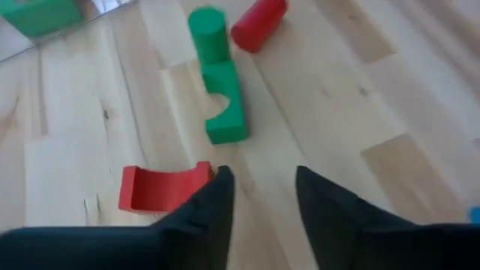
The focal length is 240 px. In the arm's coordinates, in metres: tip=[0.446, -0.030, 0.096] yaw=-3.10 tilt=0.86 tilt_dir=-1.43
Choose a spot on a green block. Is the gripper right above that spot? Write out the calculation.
Green block: pixel (39, 17)
Spot straight below the gripper: (268, 215)
Gap right in the picture ≈ -0.221 m
Gap up in the picture ≈ 0.187 m
Picture right, in the arm's axes = (cos(yaw), sin(yaw)) = (cos(-3.10), sin(-3.10)) = (-0.999, -0.042)
Picture up, in the arm's axes = (-sin(yaw), cos(yaw)) = (0.042, -0.999)
Move = gap right × picture right + gap up × picture up = -0.221 × (-0.999, -0.042) + 0.187 × (0.042, -0.999) = (0.229, -0.178) m
Target = tip + move = (0.446, -0.030) + (0.229, -0.178) = (0.675, -0.208) m
Length of the move = √(0.229² + (-0.178)²) = 0.290 m
Lined up (within 0.02 m)? 0.290 ≥ 0.02, so no
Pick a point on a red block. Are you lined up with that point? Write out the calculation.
Red block: pixel (155, 191)
Spot straight below the gripper: (268, 215)
Gap right in the picture ≈ -0.077 m
Gap up in the picture ≈ 0.012 m
Picture right, in the arm's axes = (cos(yaw), sin(yaw)) = (cos(-3.10), sin(-3.10)) = (-0.999, -0.042)
Picture up, in the arm's axes = (-sin(yaw), cos(yaw)) = (0.042, -0.999)
Move = gap right × picture right + gap up × picture up = -0.077 × (-0.999, -0.042) + 0.012 × (0.042, -0.999) = (0.077, -0.009) m
Target = tip + move = (0.446, -0.030) + (0.077, -0.009) = (0.523, -0.039) m
Length of the move = √(0.077² + (-0.009)²) = 0.078 m
Lined up (within 0.02 m)? 0.078 ≥ 0.02, so no
